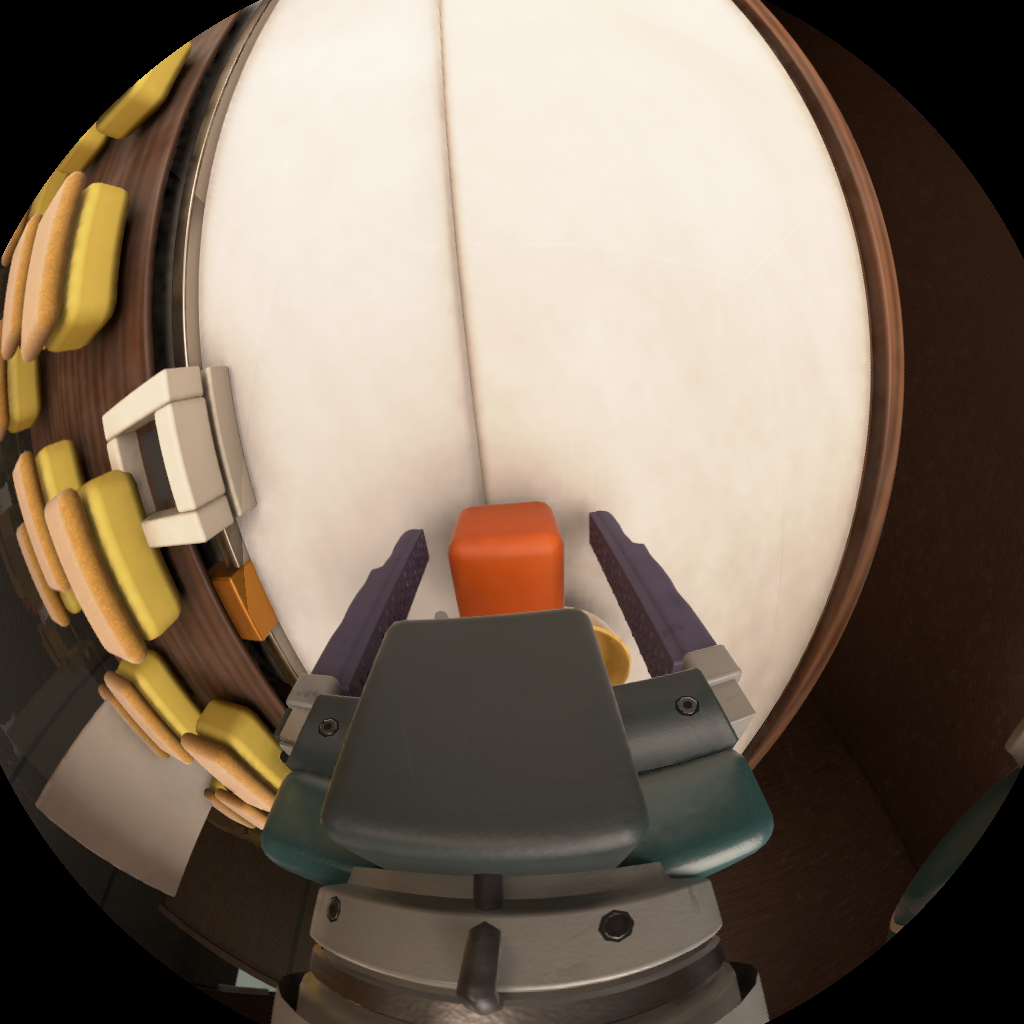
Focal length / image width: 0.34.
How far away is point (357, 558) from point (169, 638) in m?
0.254

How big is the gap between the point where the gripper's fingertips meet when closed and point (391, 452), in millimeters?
82

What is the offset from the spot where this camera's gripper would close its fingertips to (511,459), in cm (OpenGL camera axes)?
(0.2, 3.8, -0.5)

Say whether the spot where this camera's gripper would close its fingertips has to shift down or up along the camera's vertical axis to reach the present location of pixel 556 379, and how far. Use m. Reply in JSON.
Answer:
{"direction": "up", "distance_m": 0.076}

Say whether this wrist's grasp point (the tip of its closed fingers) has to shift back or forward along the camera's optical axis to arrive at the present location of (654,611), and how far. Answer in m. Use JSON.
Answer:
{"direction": "back", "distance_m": 0.077}

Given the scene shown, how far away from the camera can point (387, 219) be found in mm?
134

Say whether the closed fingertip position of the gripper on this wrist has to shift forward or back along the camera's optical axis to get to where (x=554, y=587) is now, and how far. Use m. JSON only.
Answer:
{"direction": "back", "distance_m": 0.024}

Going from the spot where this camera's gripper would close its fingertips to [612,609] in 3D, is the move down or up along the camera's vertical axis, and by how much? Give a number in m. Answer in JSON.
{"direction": "down", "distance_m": 0.051}

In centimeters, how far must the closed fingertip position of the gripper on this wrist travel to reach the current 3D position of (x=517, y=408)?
6.3

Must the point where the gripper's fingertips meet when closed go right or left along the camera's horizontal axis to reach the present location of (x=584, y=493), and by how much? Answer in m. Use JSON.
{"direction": "right", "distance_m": 0.041}

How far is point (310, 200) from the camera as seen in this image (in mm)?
122

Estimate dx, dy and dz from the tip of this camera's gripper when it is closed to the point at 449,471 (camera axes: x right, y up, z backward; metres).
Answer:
(-0.033, 0.034, -0.022)

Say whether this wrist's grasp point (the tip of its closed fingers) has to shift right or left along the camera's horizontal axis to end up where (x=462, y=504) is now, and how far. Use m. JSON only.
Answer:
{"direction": "left", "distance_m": 0.026}

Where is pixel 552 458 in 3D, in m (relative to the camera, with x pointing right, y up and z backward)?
(0.021, 0.027, -0.174)

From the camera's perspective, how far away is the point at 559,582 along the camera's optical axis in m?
0.145

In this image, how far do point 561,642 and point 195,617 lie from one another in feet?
1.023

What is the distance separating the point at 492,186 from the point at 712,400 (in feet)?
0.540

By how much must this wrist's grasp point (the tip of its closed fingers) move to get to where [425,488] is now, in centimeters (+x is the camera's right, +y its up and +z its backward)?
(-4.7, 2.5, -2.5)

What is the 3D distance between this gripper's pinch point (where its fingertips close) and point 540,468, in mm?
39

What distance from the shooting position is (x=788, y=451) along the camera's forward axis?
17.2 centimetres
